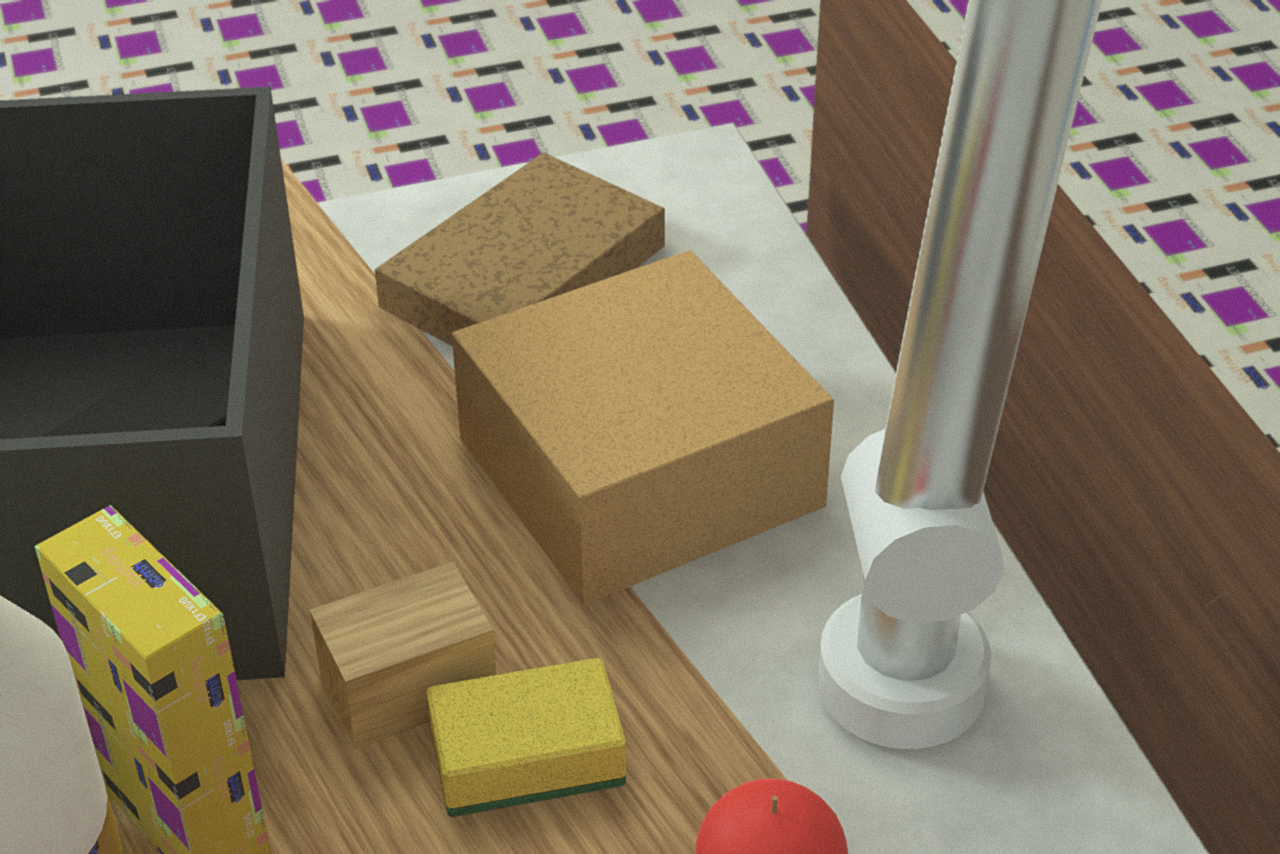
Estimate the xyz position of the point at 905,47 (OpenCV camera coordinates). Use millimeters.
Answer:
(167, -239, 1319)

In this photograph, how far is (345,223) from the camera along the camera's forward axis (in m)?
1.39

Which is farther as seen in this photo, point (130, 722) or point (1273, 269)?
point (1273, 269)

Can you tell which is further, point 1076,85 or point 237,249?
point 237,249

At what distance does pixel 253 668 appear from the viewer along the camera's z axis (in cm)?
108.6

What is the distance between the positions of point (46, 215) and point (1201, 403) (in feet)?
2.20

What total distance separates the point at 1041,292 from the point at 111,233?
55.0 cm

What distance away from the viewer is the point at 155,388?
1.24 metres

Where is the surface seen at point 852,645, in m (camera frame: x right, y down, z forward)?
(0.108, 0.111, 1.060)

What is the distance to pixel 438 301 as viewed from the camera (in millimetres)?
1275

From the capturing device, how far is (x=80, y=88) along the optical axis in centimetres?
304.1

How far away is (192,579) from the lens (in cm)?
103.9

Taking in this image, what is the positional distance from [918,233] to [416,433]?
36.4cm

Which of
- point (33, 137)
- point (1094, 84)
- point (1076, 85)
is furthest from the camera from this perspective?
point (1094, 84)

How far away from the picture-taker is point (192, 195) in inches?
48.70

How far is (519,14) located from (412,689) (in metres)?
2.27

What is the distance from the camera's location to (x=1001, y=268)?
0.87 metres
